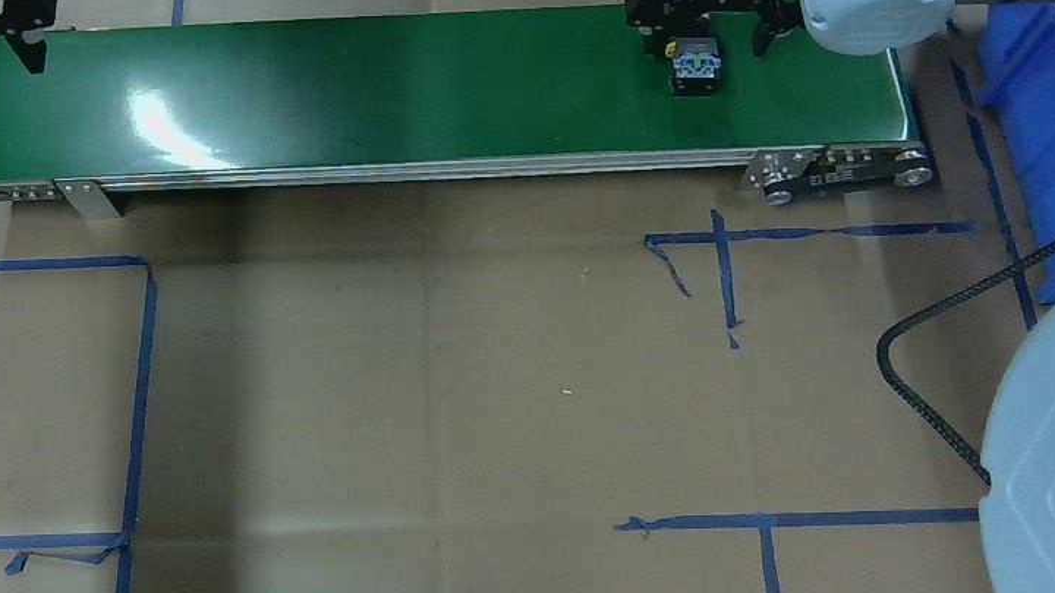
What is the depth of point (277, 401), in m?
0.835
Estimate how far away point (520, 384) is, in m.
0.828
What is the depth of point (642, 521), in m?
0.778
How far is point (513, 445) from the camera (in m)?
0.809
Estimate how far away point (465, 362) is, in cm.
83.8
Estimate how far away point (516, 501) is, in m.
0.794
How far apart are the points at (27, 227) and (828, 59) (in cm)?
71.1
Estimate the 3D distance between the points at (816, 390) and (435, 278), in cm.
32.1
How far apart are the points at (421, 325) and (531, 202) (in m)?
0.150
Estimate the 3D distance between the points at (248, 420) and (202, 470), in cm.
5.3
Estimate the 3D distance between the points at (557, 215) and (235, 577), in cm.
40.1
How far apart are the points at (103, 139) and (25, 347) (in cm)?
18.8
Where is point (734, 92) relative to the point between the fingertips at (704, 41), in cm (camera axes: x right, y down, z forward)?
2.9, 4.1, 1.1
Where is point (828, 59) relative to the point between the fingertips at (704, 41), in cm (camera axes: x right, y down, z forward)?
11.0, 1.1, 1.7
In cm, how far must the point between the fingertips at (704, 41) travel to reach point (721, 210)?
14.5
